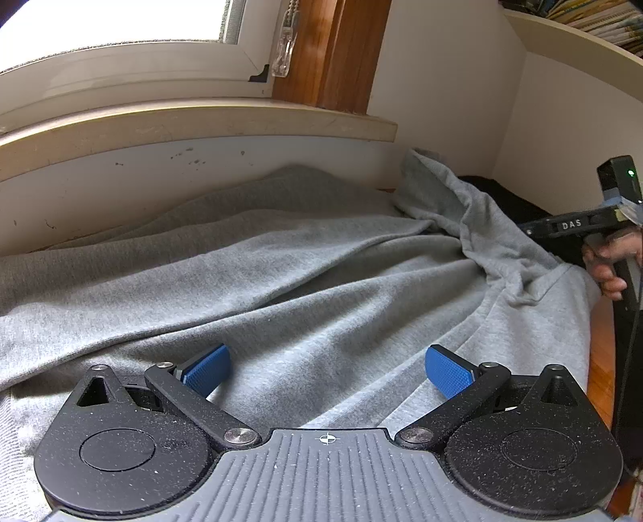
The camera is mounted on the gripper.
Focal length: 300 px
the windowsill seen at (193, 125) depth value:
0.20m.
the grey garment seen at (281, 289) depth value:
0.19m.
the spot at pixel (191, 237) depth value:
0.21m.
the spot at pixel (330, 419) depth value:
0.13m.
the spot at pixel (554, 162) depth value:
0.60m.
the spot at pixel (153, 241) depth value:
0.20m.
